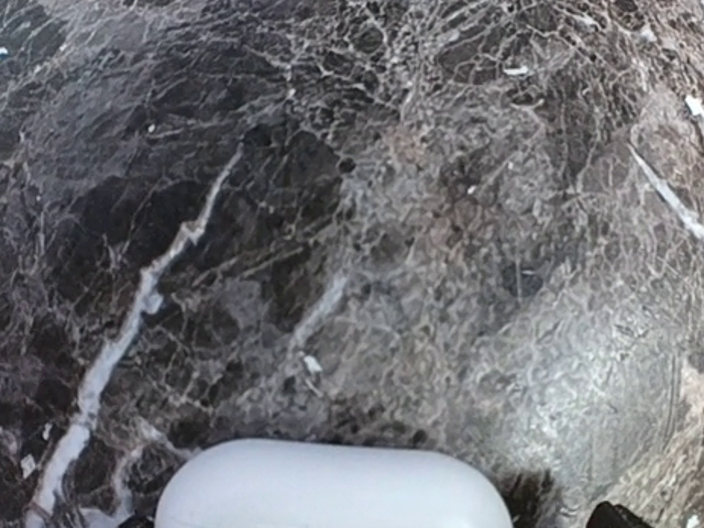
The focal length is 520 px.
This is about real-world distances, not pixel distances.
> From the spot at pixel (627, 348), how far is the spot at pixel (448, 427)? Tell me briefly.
Close to 1.8 in.
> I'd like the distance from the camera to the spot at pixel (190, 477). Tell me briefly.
It's roughly 3.4 in from the lens.
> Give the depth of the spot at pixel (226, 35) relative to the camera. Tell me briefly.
The depth is 4.5 in.
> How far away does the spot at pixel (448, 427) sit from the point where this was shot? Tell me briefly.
The depth is 4.1 in.
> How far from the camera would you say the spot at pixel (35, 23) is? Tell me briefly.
Somewhere near 4.4 in.
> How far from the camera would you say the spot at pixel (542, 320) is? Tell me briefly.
4.3 in, roughly.
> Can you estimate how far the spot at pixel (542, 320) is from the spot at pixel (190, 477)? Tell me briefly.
Just about 3.1 in.
